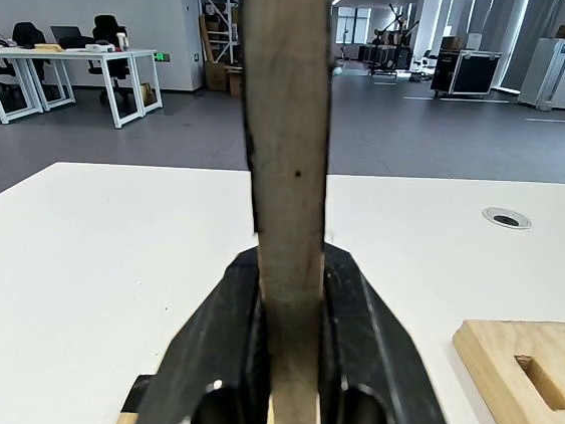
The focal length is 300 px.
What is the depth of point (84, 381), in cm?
20.3
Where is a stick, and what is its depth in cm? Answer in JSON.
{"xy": [287, 76], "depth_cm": 4.7}
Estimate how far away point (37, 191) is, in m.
0.423
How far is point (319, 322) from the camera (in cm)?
6.7
